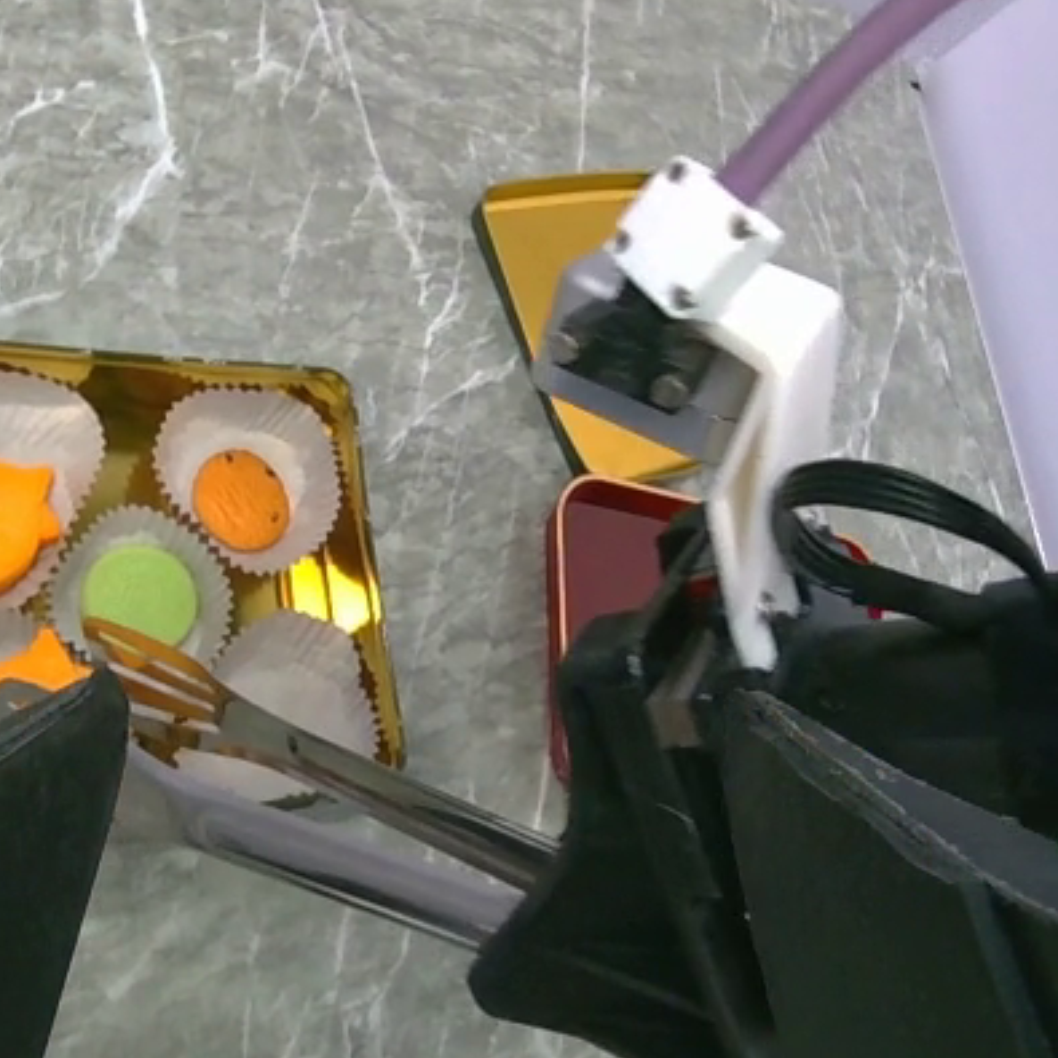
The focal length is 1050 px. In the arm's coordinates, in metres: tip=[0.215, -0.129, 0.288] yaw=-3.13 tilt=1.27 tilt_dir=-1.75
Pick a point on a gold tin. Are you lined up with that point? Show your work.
Gold tin: at (129, 389)
Where the gripper would land if it went straight down: (35, 845)
Error right in the picture ≈ 0.005 m
Error up in the picture ≈ 0.170 m
Picture right, in the arm's axes = (cos(yaw), sin(yaw)) = (cos(-3.13), sin(-3.13)) = (-1.000, -0.012)
Picture up, in the arm's axes = (-sin(yaw), cos(yaw)) = (0.012, -1.000)
Move = error right · picture right + error up · picture up = 0.005 · (-1.000, -0.012) + 0.170 · (0.012, -1.000) = (-0.003, -0.170) m
Target = tip + move = (0.215, -0.129) + (-0.003, -0.170) = (0.212, -0.299) m
Distance to move = √((-0.003)² + (-0.170)²) = 0.170 m
Lined up (within 0.02 m)? 0.170 ≥ 0.02, so no
